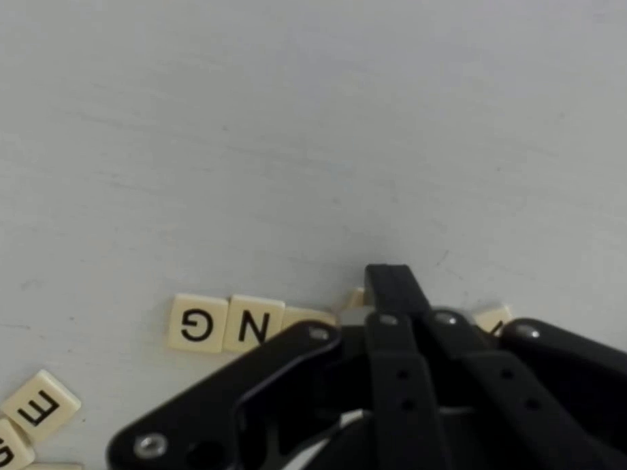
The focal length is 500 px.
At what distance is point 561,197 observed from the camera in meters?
0.18

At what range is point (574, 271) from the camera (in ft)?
0.61

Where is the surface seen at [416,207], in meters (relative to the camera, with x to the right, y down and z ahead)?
(0.036, -0.010, 0.174)

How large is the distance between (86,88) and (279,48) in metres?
0.06

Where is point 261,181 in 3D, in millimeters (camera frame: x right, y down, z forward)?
(-17, -18, 165)

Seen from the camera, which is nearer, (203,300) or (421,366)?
(421,366)

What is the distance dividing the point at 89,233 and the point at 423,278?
11.4 cm

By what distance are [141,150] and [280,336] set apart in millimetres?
79

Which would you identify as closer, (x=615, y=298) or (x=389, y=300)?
(x=389, y=300)

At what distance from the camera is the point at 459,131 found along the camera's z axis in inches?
6.71

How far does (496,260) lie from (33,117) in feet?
0.53

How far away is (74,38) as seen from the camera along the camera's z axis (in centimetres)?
14.8

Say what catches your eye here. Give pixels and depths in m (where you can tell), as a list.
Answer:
- white table (298, 139): 0.164 m
- partly covered tile (308, 315)

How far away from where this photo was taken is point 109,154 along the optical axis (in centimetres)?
15.6

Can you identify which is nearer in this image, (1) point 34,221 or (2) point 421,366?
(2) point 421,366

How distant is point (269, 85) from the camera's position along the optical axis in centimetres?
15.9

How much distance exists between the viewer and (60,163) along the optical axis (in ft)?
0.51

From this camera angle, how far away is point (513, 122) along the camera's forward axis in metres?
0.17
